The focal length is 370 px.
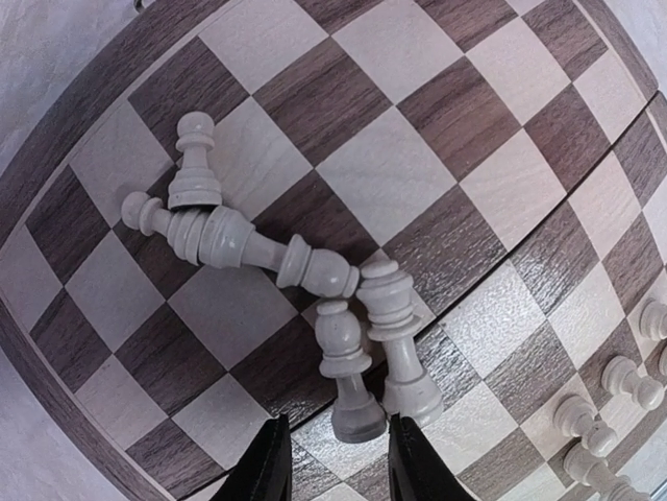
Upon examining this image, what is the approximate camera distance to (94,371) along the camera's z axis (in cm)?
10.9

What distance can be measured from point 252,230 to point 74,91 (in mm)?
87

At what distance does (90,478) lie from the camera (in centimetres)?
14.1

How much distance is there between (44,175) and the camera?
0.332 feet

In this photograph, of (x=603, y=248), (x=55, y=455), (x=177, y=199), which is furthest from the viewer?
(x=55, y=455)

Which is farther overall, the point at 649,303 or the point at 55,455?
the point at 55,455

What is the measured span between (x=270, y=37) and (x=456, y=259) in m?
0.09

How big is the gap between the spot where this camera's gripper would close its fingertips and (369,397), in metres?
0.01

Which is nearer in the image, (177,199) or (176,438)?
(177,199)

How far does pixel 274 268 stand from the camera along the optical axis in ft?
0.32

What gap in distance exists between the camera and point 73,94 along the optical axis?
0.324 ft

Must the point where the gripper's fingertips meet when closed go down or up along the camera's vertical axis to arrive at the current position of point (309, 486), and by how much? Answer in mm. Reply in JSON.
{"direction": "down", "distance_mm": 35}

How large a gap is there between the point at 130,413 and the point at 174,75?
11.7 cm

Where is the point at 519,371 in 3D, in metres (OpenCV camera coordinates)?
(0.064, 0.042, 0.113)

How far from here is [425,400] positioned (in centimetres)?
9.5

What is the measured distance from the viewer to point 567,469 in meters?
0.12

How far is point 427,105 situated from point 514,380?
96 millimetres

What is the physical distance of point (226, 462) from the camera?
113 mm

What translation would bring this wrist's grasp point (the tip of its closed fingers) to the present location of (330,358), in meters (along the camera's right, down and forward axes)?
(-0.002, -0.021, 0.004)

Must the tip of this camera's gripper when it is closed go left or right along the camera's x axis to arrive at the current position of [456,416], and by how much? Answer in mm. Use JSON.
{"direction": "right", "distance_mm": 41}

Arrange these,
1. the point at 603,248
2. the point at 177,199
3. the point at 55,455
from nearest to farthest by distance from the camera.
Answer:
the point at 177,199, the point at 603,248, the point at 55,455

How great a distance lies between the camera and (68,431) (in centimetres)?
11.1

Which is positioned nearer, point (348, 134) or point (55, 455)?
point (348, 134)

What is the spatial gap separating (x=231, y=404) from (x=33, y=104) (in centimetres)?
15.8

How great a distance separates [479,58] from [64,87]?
0.17 m

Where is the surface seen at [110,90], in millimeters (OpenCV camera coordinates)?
(-75, -54, 99)

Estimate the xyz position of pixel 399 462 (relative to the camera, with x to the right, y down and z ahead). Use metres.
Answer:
(0.015, 0.050, 0.076)
